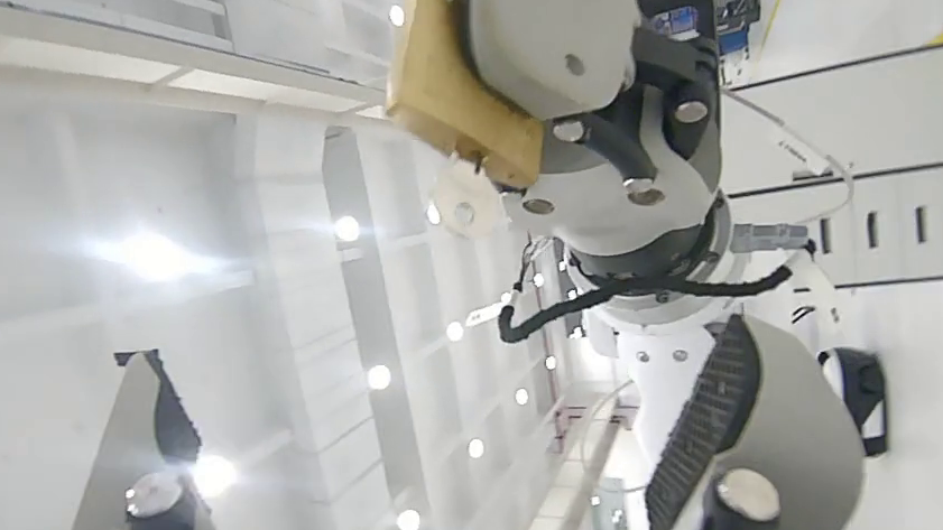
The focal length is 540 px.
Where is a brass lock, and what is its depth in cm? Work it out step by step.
Location: (459, 93)
Opposite edges: (401, 31), (515, 188)
Apparent size = √((515 − 401)² + (188 − 31)²) = 194 px
Actual size ≈ 5.6 cm
Distance from the camera = focal length × actual size ÷ apparent size = 540 × 5.6 ÷ 194 = 15.6 cm
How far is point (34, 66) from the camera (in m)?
2.75
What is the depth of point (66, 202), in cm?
315.5
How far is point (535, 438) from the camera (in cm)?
723.8
